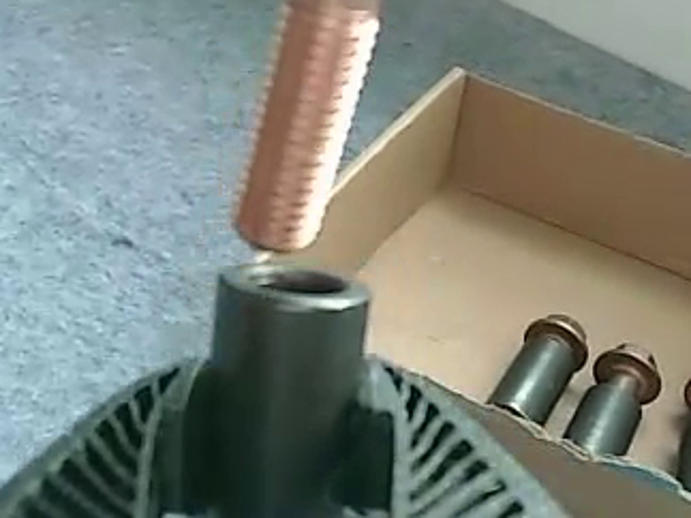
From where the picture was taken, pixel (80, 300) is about 317 millimeters away.
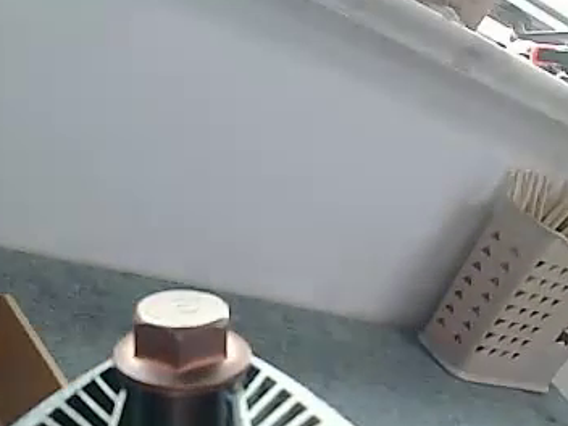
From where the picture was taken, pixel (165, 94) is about 499 millimeters away.
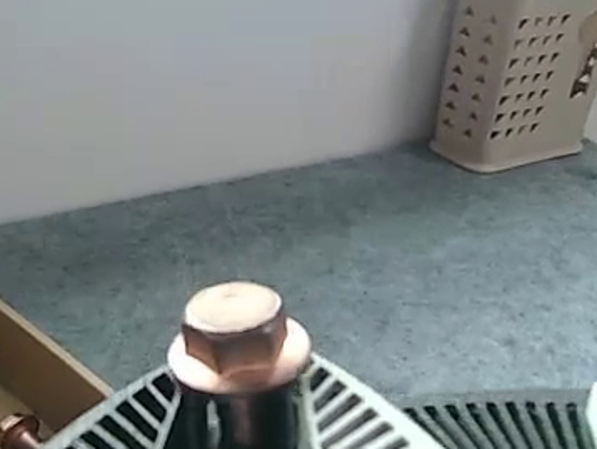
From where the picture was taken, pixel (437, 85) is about 688 millimeters away.
